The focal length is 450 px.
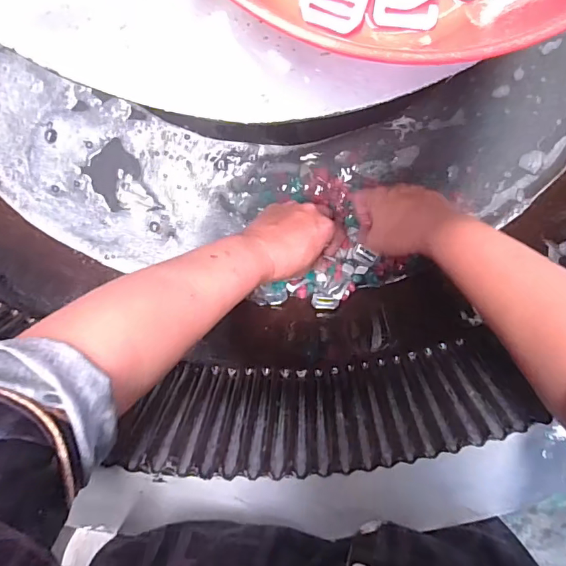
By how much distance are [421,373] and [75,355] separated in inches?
10.05

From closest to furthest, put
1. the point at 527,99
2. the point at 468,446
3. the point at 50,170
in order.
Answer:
the point at 468,446 < the point at 527,99 < the point at 50,170

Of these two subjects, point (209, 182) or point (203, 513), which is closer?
point (203, 513)

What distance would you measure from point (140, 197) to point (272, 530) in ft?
1.113

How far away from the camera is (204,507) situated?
30.9cm

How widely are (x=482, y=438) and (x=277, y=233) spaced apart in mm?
225

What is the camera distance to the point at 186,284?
0.317m

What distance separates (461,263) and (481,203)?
0.654 ft

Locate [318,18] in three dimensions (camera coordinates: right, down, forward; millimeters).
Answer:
(16, -124, 191)

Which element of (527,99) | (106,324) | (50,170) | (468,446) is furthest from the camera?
(50,170)

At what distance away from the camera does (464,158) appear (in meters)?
0.453

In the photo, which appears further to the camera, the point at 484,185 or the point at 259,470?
the point at 484,185

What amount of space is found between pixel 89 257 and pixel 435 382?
0.371 metres

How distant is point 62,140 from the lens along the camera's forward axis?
468 millimetres

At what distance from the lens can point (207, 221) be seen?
489 millimetres

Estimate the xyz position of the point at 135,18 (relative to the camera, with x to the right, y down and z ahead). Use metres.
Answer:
(-0.072, -0.129, 0.204)

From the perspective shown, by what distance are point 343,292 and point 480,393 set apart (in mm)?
197

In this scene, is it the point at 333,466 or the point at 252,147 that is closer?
the point at 333,466

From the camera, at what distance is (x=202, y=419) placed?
355mm

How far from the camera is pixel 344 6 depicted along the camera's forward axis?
18.8cm

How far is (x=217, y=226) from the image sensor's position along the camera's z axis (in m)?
0.491

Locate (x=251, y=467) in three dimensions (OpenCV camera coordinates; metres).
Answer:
(-0.018, 0.111, 0.311)

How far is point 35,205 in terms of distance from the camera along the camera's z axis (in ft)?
1.604
